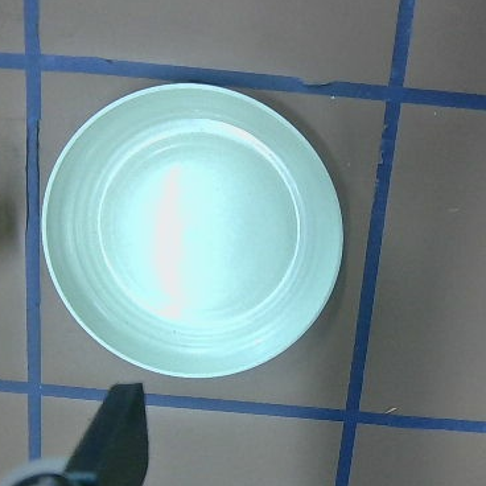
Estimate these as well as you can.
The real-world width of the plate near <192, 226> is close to 197 mm.
